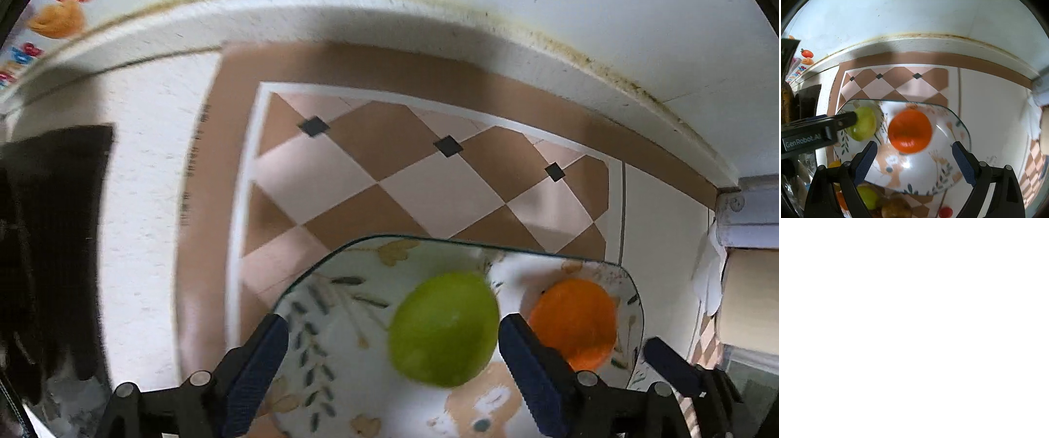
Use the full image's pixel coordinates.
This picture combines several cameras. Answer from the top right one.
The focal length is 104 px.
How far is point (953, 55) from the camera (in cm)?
18.4
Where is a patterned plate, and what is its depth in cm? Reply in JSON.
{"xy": [948, 167], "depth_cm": 15.3}
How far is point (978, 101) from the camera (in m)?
0.169
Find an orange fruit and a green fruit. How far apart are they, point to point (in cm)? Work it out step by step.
Orange fruit: at (909, 131), depth ≈ 12.6 cm
Green fruit: at (864, 124), depth ≈ 14.3 cm
Difference in the image plane ≈ 6.9 cm
Depth difference = 14.3 - 12.6 = 1.7 cm
Distance = sqrt(difference in the image plane^2 + depth difference^2) = sqrt(6.9^2 + 1.7^2) = 7.1 cm
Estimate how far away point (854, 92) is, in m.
0.211
